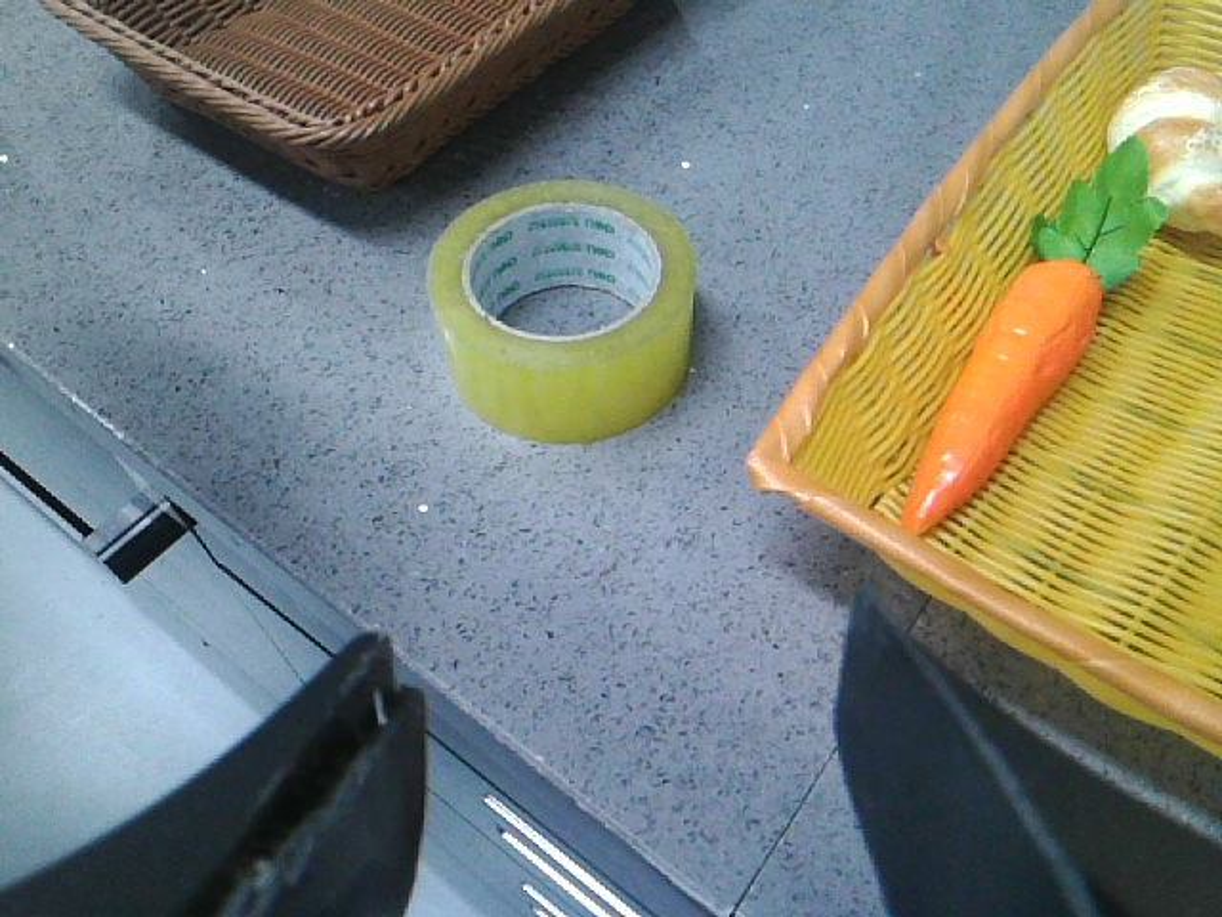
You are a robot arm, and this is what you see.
(1) If a robot correctly reported which side of the toy carrot located at [1037, 333] the tape located at [527, 239] is on, what did it report, right or left?
Solution: Left
(2) After a vertical flip (top swapped with bottom), which half of the image would the part of the yellow basket located at [1083, 554] be in, right or left?
Solution: Right
(3) Mirror the photo across its vertical centre line. From the toy carrot located at [1037, 333], which way is the tape located at [527, 239] now, left or right?
Solution: Right
